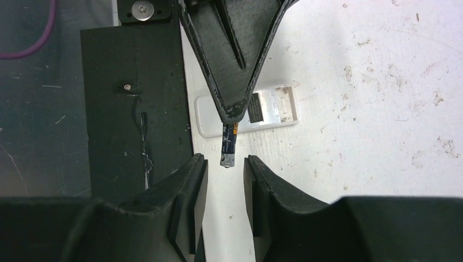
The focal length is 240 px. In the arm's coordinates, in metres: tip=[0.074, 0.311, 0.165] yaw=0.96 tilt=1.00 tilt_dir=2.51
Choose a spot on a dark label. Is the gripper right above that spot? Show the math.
Dark label: at (254, 108)
Spot straight below the gripper: (224, 159)
Gap right in the picture: about 0.039 m
Gap up in the picture: about 0.064 m
Picture right, in the arm's axes = (cos(yaw), sin(yaw)) = (cos(0.96), sin(0.96)) = (0.574, 0.819)
Picture up, in the arm's axes = (-sin(yaw), cos(yaw)) = (-0.819, 0.574)
Move = gap right * picture right + gap up * picture up = 0.039 * (0.574, 0.819) + 0.064 * (-0.819, 0.574) = (-0.030, 0.069) m
New position = tip + move = (0.074, 0.311) + (-0.030, 0.069) = (0.044, 0.380) m
Length of the move = sqrt((-0.030)^2 + 0.069^2) = 0.075 m
Lined up (within 0.02 m)? 0.075 >= 0.02, so no
